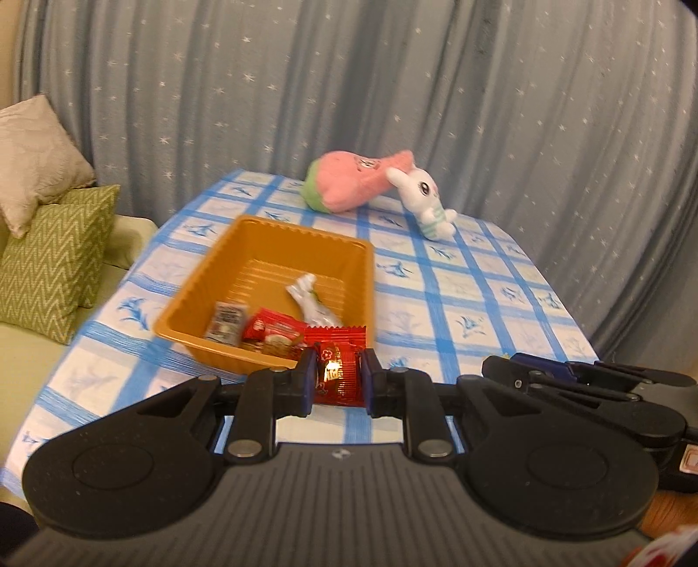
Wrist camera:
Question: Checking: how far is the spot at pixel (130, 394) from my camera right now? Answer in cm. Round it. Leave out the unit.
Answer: 27

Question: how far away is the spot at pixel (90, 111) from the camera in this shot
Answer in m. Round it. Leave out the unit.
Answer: 0.76

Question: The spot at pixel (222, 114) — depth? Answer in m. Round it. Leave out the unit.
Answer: 0.81

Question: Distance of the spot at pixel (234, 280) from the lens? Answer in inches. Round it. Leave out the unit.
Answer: 18

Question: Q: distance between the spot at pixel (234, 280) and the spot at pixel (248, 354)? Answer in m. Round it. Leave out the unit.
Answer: 0.20

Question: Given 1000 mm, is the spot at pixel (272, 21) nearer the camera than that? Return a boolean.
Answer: true

